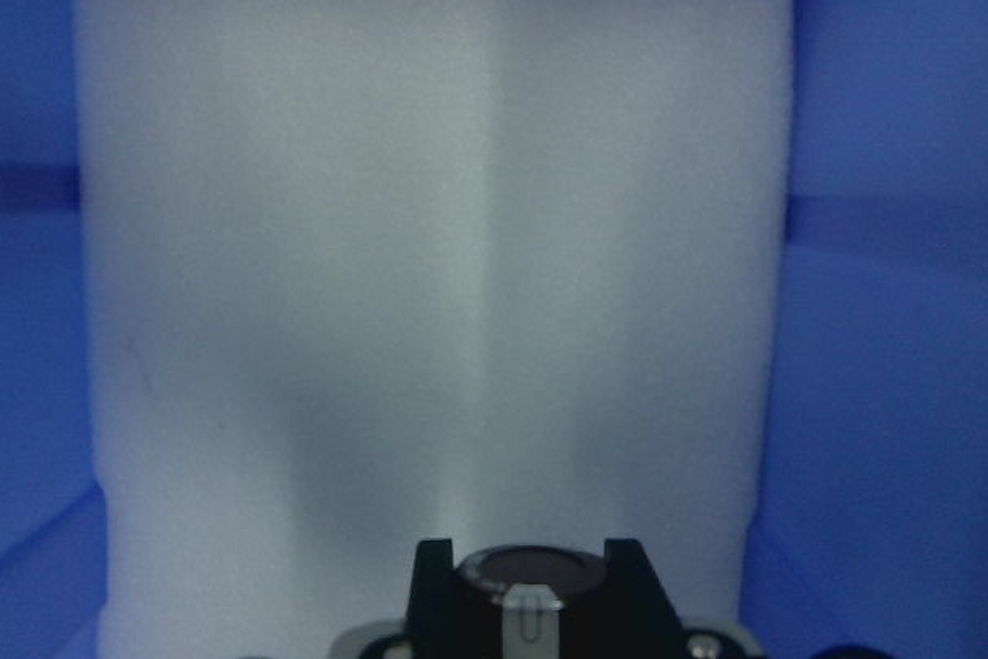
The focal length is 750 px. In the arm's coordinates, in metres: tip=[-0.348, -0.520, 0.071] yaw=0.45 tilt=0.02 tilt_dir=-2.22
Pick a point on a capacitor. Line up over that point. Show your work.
Capacitor: pixel (531, 614)
Where the gripper would land: (529, 585)
Offset right in the image: about -0.002 m
Offset up in the image: about 0.013 m, after correcting for the viewing angle (in raw pixels, the point is below the landing spot)
Image right, in the arm's axes = (cos(yaw), sin(yaw)) = (cos(0.45), sin(0.45)) = (0.900, 0.435)
Image up, in the arm's axes = (-sin(yaw), cos(yaw)) = (-0.435, 0.900)
Move = offset right * image right + offset up * image up = -0.002 * (0.900, 0.435) + 0.013 * (-0.435, 0.900) = (-0.007, 0.011) m
Goal = tip + move = (-0.348, -0.520) + (-0.007, 0.011) = (-0.355, -0.509) m
Distance to move = sqrt((-0.007)^2 + 0.011^2) = 0.013 m
Lined up before moving (within 0.02 m)? 0.013 < 0.02, so yes
